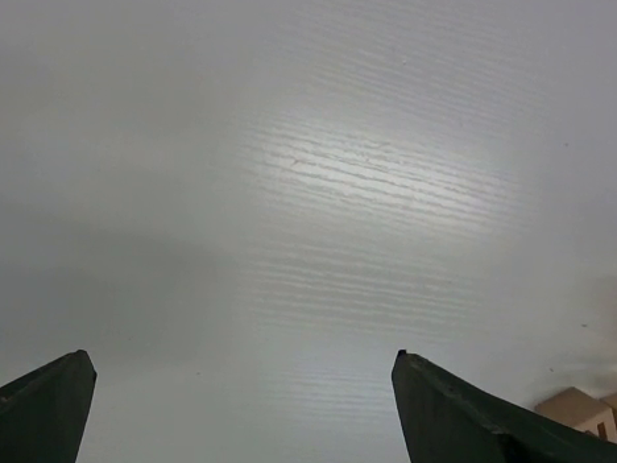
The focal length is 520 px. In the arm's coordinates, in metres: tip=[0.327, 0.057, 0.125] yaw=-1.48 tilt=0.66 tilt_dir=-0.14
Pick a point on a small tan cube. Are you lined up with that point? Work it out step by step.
Small tan cube: pixel (572, 409)
Spot straight below the gripper: (207, 282)
Gap right in the image ≈ 0.217 m
Gap up in the image ≈ -0.086 m
Image right, in the arm's axes = (cos(yaw), sin(yaw)) = (cos(-1.48), sin(-1.48)) = (0.091, -0.996)
Image up, in the arm's axes = (-sin(yaw), cos(yaw)) = (0.996, 0.091)
Move = gap right × image right + gap up × image up = 0.217 × (0.091, -0.996) + (-0.086) × (0.996, 0.091) = (-0.066, -0.224) m
Goal = tip + move = (0.327, 0.057) + (-0.066, -0.224) = (0.261, -0.167) m
Length of the move = √((-0.066)² + (-0.224)²) = 0.234 m
Lined up (within 0.02 m)? 0.234 ≥ 0.02, so no
